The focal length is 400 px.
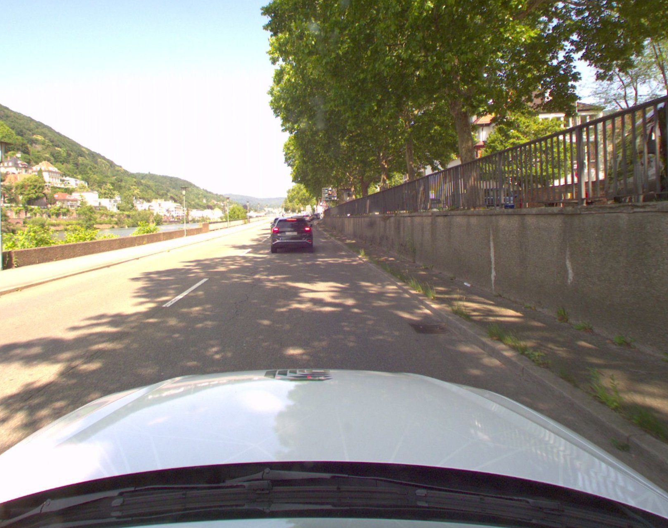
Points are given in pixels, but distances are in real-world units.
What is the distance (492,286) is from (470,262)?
1.00 meters

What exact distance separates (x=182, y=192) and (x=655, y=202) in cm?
3312

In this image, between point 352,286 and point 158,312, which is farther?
point 352,286

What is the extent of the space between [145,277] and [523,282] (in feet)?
29.4

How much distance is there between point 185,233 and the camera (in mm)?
33124

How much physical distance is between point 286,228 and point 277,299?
8945 millimetres

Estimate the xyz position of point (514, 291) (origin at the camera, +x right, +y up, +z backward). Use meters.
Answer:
(2.77, -0.39, -6.72)

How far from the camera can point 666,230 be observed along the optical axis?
4.02m

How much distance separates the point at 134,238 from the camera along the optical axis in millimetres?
22704

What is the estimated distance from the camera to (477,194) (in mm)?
8251

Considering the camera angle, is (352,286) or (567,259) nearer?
(567,259)

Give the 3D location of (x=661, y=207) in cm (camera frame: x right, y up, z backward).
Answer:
(296, 53, -398)

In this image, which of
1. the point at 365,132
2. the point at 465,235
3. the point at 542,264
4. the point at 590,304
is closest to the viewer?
the point at 590,304

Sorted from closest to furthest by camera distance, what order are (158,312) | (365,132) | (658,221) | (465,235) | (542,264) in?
1. (658,221)
2. (542,264)
3. (158,312)
4. (465,235)
5. (365,132)

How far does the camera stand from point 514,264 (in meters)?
6.66

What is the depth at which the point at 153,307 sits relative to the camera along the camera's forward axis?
266 inches

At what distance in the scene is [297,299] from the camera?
7.47 metres

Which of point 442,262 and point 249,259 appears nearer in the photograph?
point 442,262

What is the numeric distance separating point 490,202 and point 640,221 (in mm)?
3487

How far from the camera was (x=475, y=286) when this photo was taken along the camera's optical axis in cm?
808

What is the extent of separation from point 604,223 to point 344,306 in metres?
3.75

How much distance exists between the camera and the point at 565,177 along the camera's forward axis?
18.4ft

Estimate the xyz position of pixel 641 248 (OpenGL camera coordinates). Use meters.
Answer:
(2.98, 0.18, -4.30)
